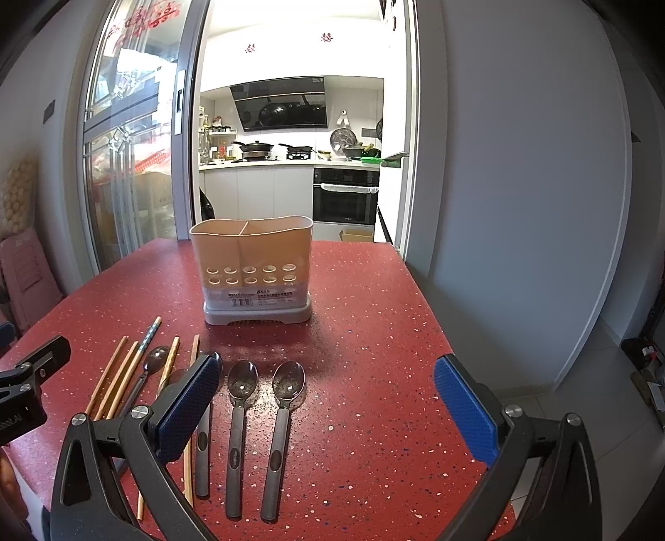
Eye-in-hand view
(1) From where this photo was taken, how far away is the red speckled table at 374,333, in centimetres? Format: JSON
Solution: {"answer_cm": 33.5}
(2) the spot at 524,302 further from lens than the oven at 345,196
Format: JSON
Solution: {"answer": false}
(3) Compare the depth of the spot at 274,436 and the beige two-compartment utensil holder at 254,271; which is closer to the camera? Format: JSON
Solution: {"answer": "spot at 274,436"}
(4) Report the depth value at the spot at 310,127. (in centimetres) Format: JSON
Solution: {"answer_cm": 220.1}
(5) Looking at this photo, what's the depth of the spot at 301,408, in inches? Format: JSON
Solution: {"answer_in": 8.8}
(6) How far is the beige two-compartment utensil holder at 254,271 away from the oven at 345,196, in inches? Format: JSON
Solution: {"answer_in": 72.4}
